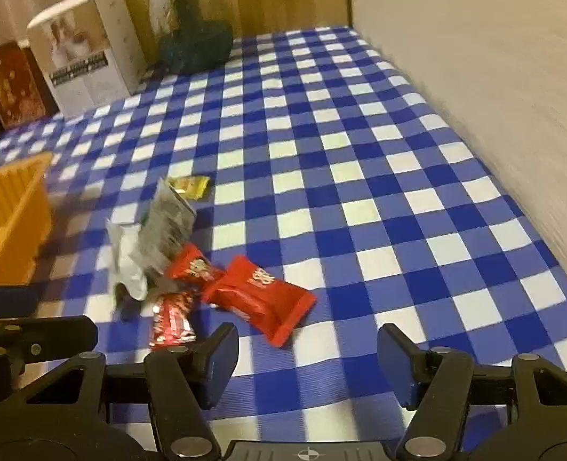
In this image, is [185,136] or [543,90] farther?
[185,136]

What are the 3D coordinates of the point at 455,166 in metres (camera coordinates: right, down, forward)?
(0.158, -0.060, 0.343)

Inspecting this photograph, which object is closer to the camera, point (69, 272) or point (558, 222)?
point (558, 222)

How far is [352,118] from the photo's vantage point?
1.406 feet

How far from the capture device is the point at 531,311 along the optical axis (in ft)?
0.748

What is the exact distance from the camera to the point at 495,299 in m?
0.241

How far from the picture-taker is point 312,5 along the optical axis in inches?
25.61

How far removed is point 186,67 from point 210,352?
0.583m

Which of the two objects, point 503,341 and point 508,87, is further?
point 508,87

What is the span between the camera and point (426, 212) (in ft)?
1.015

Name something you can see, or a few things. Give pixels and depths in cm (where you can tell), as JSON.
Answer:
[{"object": "white box", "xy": [87, 48], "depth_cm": 51.3}, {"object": "dark red box", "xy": [7, 88], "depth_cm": 55.4}, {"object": "small red bar", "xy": [173, 318], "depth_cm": 25.6}, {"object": "yellow-green packet", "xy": [187, 185]}, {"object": "large red packet", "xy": [264, 296], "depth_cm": 25.0}, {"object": "grey sachet", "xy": [167, 217], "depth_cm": 29.6}]

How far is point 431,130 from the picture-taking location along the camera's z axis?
1.269 feet

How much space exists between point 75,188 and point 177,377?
42.2 cm

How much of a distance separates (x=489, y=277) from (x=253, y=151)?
264mm

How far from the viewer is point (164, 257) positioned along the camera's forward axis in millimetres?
278

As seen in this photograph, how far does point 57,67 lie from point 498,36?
1.978ft

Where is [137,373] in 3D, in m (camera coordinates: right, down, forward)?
(-0.034, 0.033, 0.085)

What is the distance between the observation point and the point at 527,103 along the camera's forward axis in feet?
0.844
